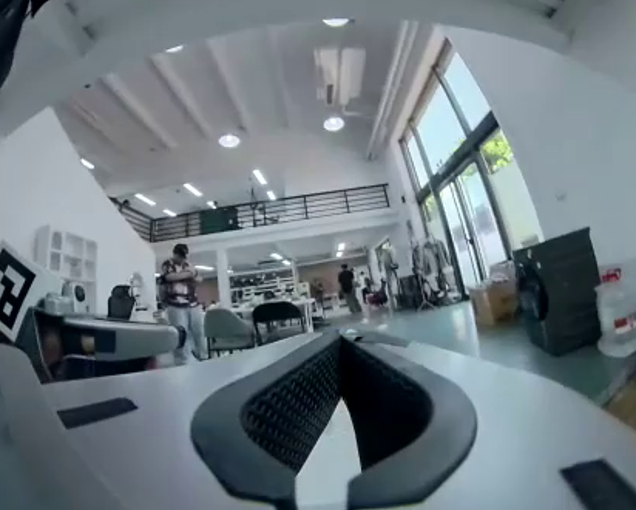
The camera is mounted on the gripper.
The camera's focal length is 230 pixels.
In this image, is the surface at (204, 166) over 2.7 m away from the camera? yes
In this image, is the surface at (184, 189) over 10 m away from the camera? no
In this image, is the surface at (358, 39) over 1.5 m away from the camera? yes
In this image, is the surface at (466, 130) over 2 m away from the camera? yes
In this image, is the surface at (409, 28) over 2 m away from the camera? yes
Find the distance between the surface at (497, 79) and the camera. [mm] 1805 mm
